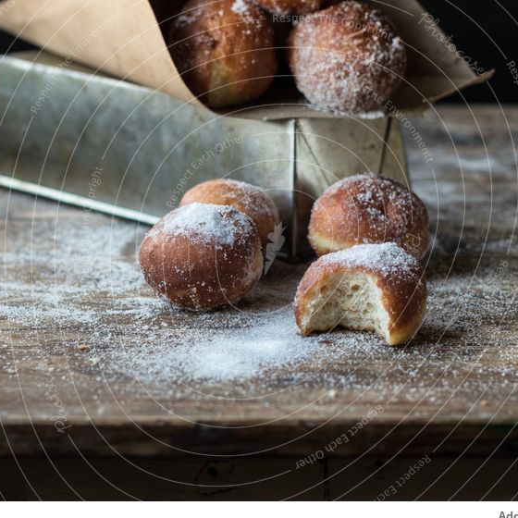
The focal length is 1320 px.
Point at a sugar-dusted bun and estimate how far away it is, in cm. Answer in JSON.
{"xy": [363, 292], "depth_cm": 62.3}
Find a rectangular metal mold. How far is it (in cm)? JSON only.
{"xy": [160, 144], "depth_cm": 77.7}
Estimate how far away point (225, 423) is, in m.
0.552
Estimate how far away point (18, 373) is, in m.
0.586
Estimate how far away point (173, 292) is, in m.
0.644
